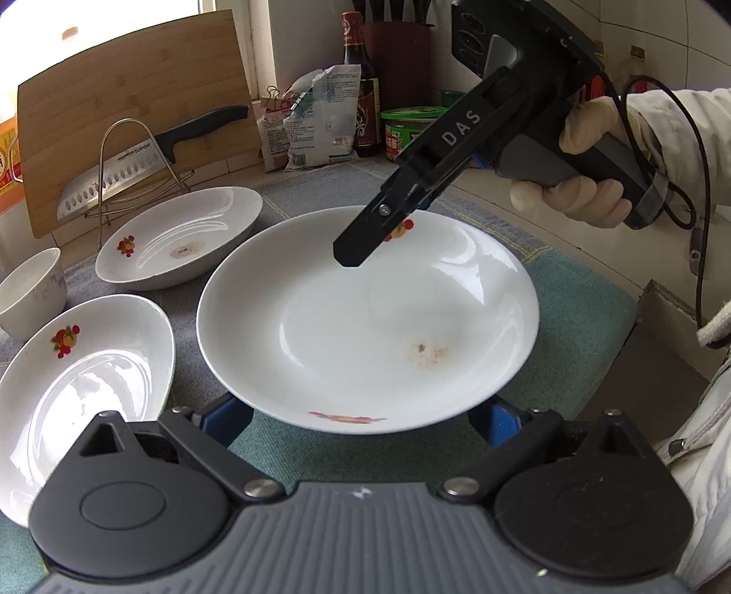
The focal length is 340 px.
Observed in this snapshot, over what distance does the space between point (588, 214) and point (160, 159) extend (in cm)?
45.1

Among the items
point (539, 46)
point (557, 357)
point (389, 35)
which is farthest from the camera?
point (389, 35)

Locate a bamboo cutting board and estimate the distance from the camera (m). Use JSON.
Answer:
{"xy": [137, 114], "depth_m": 0.322}

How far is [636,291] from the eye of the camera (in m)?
0.235

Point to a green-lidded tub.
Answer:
(406,132)

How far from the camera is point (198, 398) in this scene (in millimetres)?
179

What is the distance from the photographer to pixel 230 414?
111mm

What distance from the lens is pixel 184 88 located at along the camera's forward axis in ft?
1.127

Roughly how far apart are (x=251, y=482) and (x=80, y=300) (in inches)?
13.17

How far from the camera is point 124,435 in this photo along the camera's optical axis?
70mm

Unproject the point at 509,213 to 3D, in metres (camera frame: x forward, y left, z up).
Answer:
(0.340, -0.162, 0.101)

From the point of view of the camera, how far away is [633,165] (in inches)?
5.50

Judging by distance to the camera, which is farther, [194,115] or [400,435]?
[194,115]

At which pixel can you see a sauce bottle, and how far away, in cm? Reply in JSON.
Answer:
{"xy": [360, 78], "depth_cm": 42.5}

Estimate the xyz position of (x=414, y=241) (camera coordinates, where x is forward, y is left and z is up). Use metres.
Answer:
(0.216, -0.034, 0.041)

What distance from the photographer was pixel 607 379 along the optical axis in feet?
0.587

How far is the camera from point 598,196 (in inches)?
5.97

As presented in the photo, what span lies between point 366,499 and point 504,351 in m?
0.105

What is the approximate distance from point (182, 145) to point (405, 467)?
434mm

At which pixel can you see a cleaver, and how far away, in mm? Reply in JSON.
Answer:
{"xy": [150, 155], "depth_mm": 340}

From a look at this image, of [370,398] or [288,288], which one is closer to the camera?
[370,398]
